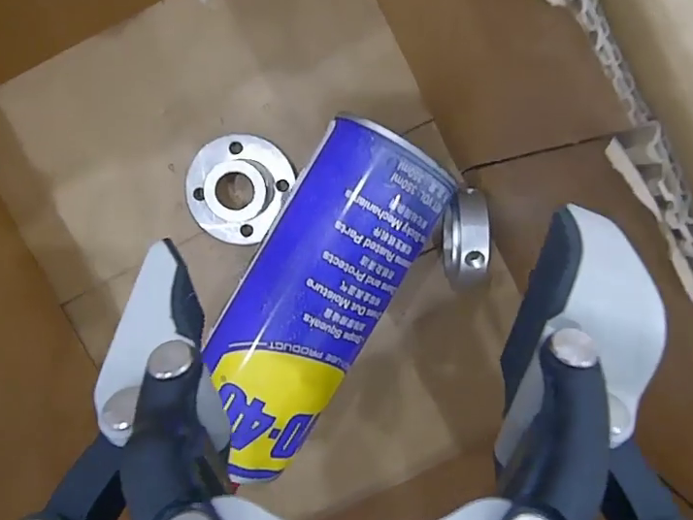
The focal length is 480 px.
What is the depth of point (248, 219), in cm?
23.5
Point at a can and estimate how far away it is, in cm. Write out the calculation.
Pixel: (369, 198)
Opposite edges: (247, 268), (366, 338)
Span in the image = sqrt((366 - 247)^2 + (338 - 268)^2) = 138 px
True span: about 5.8 cm
Depth = focal length * true span / span in the image = 480 * 5.8 / 138 = 20.2 cm
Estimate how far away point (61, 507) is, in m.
0.073
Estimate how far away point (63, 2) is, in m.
0.191
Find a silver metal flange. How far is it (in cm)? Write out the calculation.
Pixel: (240, 177)
Opposite edges: (210, 233), (261, 138)
Span in the image = sqrt((261 - 210)^2 + (233 - 138)^2) = 108 px
True span: about 5.4 cm
Depth = focal length * true span / span in the image = 480 * 5.4 / 108 = 24.0 cm
